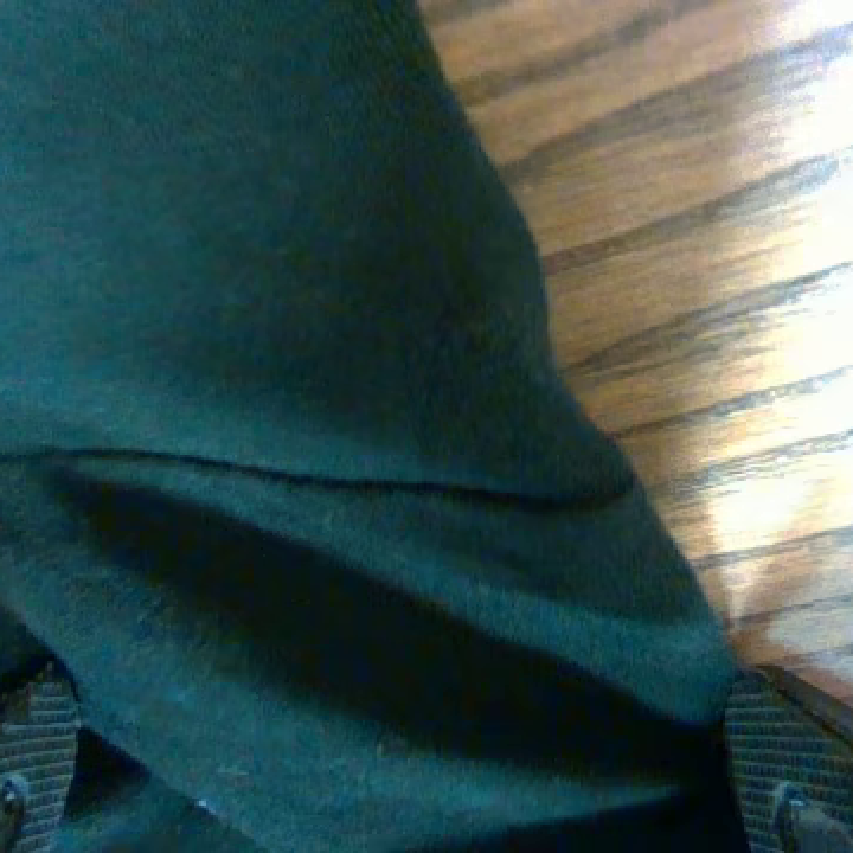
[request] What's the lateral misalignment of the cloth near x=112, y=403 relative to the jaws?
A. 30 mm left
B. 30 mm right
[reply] A
